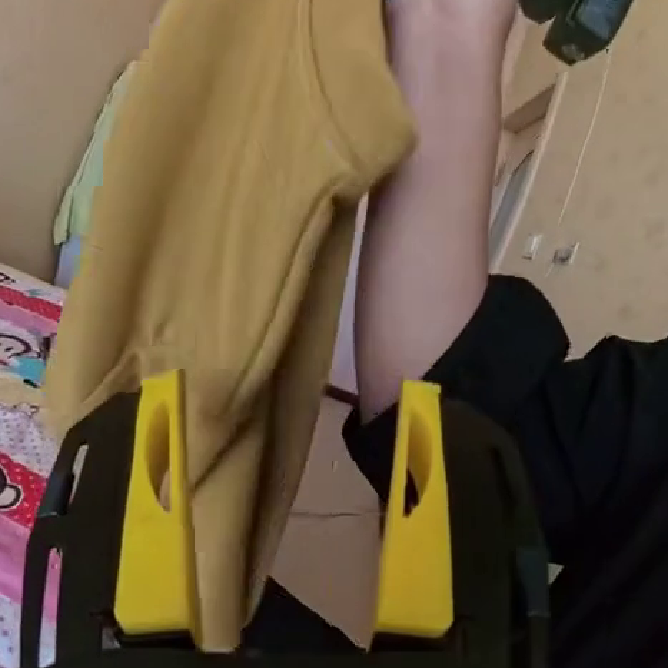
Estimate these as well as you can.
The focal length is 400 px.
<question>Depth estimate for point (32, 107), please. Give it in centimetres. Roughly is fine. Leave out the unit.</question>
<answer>149</answer>
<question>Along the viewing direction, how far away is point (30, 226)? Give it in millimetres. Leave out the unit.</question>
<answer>1812</answer>
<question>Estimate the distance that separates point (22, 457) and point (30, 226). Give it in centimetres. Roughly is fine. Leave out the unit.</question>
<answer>189</answer>
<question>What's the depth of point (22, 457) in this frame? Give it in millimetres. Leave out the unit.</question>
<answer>542</answer>
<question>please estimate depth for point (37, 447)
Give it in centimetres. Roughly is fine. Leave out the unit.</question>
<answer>58</answer>
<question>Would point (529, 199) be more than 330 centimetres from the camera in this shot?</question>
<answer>no</answer>
